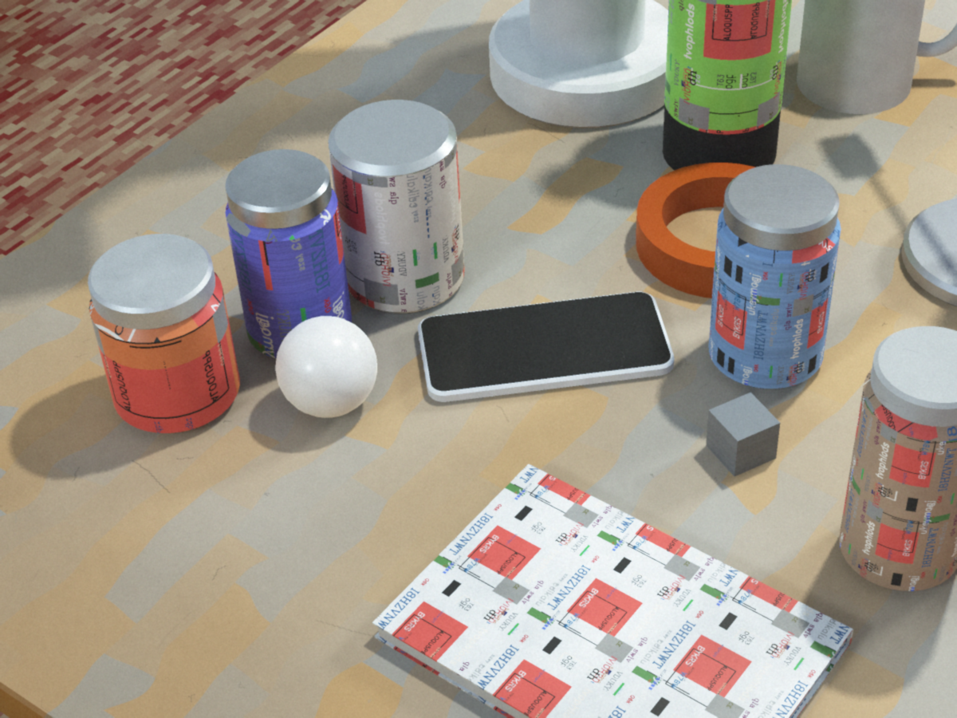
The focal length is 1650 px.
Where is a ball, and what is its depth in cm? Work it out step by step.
Pixel: (326, 366)
Edge pixels: (290, 331), (361, 402)
Apparent size = sqrt((361 - 290)^2 + (402 - 331)^2) = 100 px
Actual size ≈ 5.5 cm
Distance = focal length * actual size / apparent size = 1650 * 5.5 / 100 = 90.8 cm
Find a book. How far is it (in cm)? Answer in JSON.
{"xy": [604, 618], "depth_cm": 80.9}
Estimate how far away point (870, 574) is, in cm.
82.4
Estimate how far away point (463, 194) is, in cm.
108.7
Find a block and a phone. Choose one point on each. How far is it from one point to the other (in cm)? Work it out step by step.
Block: pixel (742, 434), depth ≈ 87.7 cm
Phone: pixel (544, 346), depth ≈ 96.2 cm
Gap across the image ≈ 11.2 cm
Depth gap = 96.2 - 87.7 = 8.5 cm
Distance = sqrt(gap across the image^2 + depth gap^2) = sqrt(11.2^2 + 8.5^2) = 14.1 cm
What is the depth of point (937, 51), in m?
1.139
